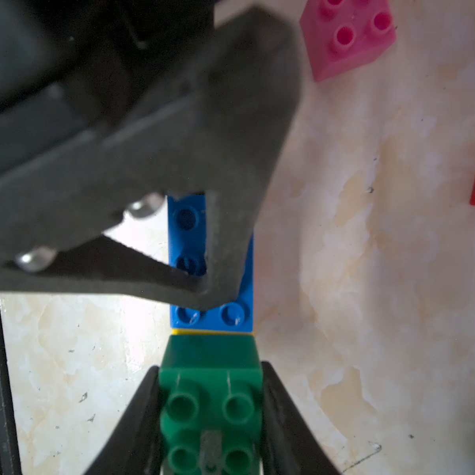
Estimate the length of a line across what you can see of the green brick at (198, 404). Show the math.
Physical size ≈ 2.8 cm
Edge pixels: (164, 404), (261, 404)
Size in pixels = 261 - 164 = 97 px
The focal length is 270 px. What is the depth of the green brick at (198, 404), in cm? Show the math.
Depth = focal length × physical size / size in pixels = 270 × 2.8 / 97 = 7.8 cm
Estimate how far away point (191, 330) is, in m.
0.099
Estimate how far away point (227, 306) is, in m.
0.098
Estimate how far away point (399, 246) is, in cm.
14.7
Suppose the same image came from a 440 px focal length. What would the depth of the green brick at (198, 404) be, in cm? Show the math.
Depth = focal length × physical size / size in pixels = 440 × 2.8 / 97 = 12.7 cm
